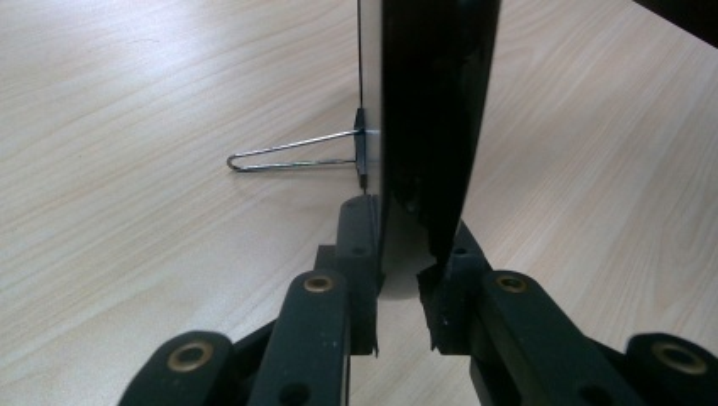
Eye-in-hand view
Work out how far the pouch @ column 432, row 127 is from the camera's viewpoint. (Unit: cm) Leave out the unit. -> 5.2
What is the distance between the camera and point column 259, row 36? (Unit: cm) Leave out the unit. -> 25.8
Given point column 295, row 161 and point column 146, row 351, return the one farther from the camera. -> point column 295, row 161
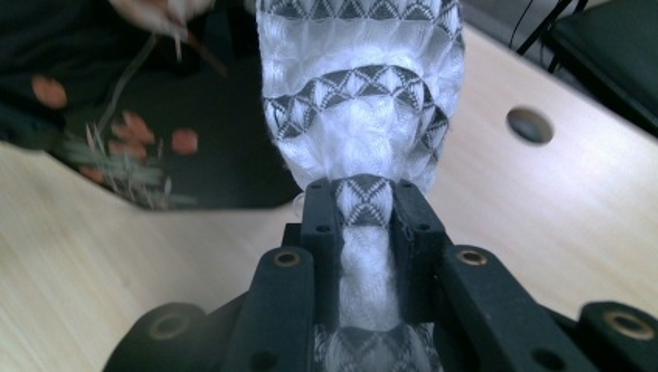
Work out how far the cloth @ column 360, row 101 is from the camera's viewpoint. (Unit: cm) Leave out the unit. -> 10.0
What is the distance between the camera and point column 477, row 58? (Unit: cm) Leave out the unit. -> 38.1
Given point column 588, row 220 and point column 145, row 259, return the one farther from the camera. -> point column 588, row 220
